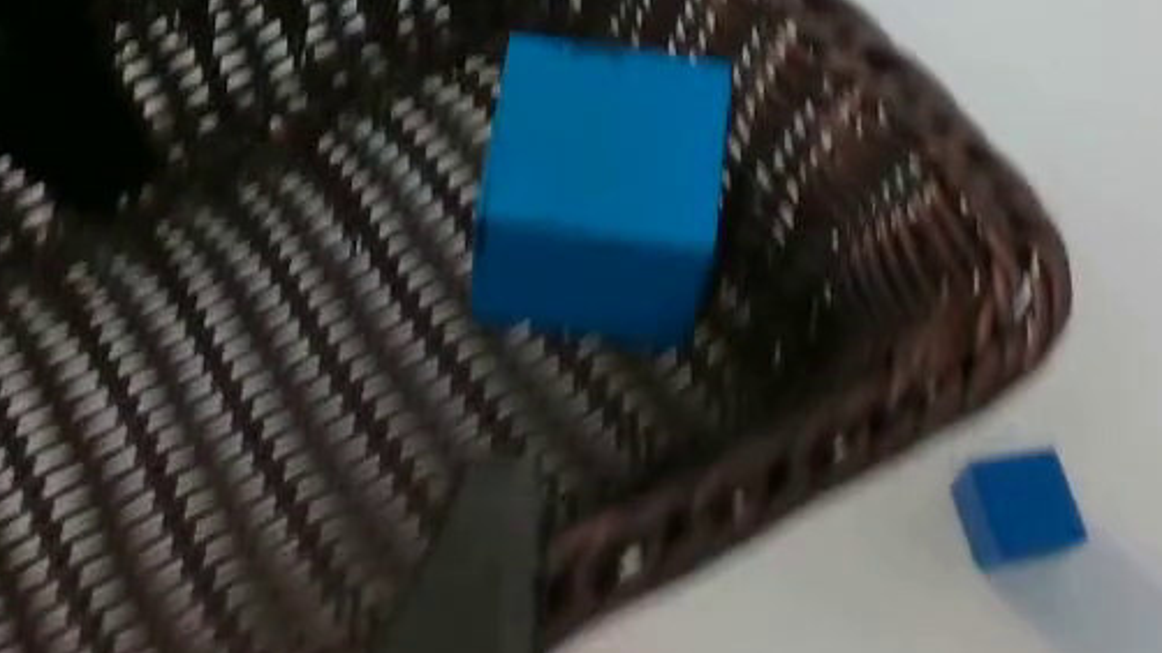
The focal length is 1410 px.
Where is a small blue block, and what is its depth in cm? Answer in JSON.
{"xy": [1017, 508], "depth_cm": 43.4}
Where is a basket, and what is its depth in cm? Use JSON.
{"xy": [265, 339], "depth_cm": 43.5}
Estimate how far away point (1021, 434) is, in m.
0.47
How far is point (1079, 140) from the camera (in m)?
0.53
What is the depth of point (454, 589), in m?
0.09
